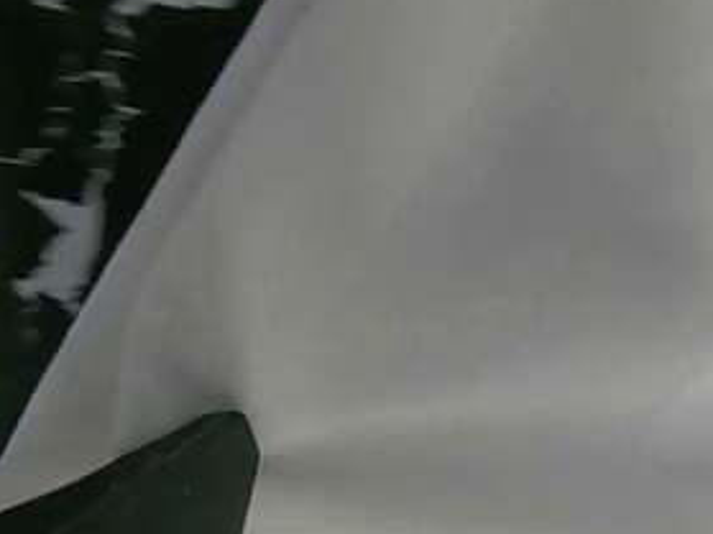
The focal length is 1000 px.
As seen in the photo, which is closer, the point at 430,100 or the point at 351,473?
the point at 430,100

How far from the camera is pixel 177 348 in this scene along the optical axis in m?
0.150

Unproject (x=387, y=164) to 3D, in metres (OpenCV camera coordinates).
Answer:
(0.005, -0.014, 0.143)

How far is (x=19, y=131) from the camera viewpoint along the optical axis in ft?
0.438

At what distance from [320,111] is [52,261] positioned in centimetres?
4.1

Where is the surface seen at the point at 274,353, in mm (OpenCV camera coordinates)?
(-12, 13, 152)

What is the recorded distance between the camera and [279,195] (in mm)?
142

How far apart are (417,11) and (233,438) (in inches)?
2.63

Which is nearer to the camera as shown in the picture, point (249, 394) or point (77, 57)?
point (77, 57)

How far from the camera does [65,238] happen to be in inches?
5.53

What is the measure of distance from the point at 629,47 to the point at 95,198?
7.6cm

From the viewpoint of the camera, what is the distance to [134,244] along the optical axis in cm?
14.2

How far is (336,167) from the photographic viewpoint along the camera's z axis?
0.465 feet

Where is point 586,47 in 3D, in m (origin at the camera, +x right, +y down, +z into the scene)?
(0.033, -0.031, 0.139)

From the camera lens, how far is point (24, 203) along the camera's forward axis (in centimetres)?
13.7

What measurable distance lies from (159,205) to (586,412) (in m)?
0.078

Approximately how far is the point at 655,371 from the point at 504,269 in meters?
0.036

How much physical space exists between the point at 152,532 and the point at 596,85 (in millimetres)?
85

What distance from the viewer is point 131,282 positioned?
0.473ft

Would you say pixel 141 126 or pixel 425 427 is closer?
pixel 141 126

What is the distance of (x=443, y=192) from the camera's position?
145mm
